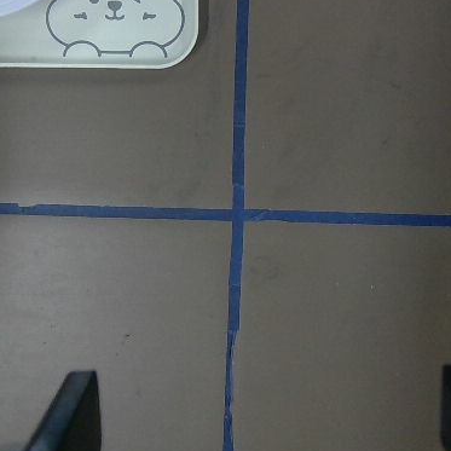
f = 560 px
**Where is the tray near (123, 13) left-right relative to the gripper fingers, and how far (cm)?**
9.8 centimeters left.

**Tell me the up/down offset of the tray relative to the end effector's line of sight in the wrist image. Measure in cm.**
16.0 centimeters up.

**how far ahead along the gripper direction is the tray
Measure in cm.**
About 33.1 centimeters.

